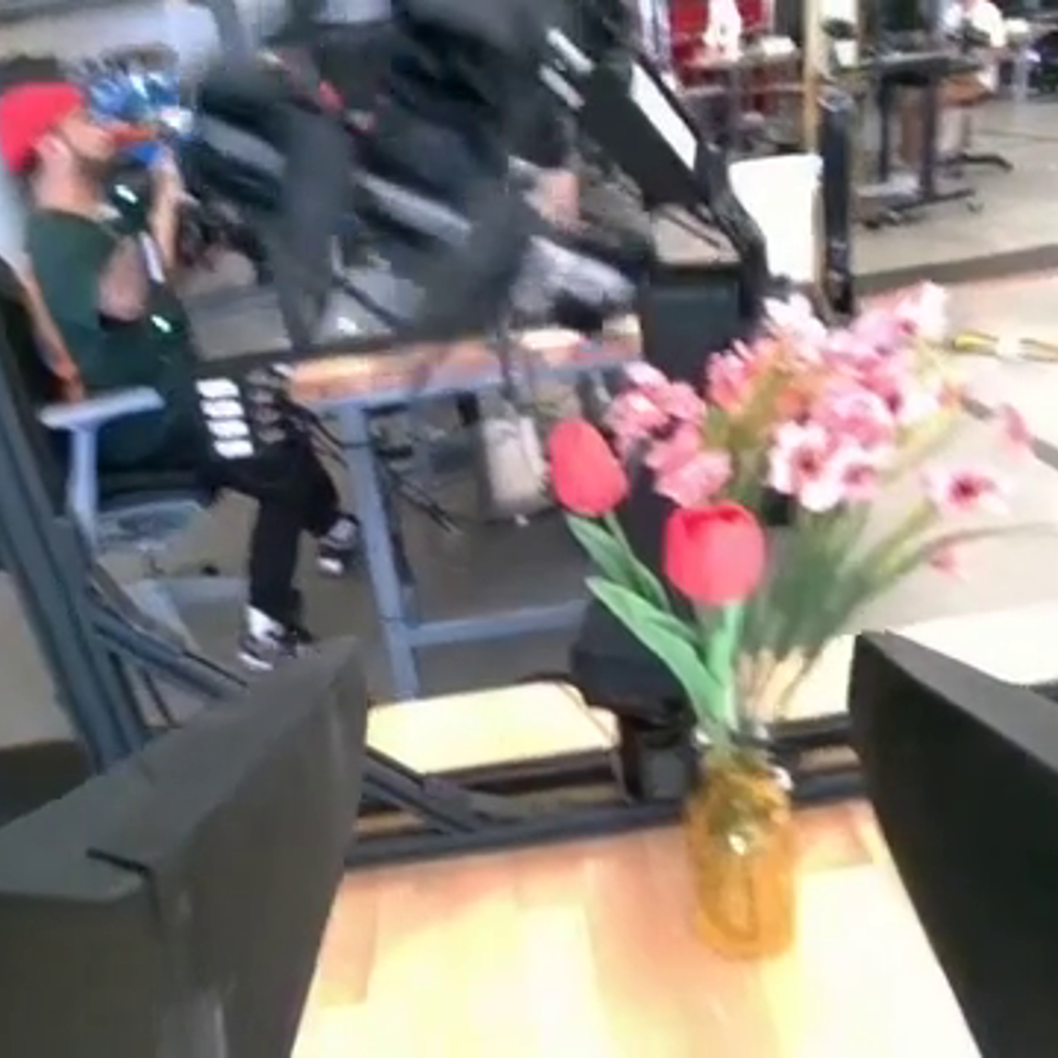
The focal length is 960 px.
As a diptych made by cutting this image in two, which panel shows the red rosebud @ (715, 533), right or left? Right.
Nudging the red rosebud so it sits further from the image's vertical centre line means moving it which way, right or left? Right.
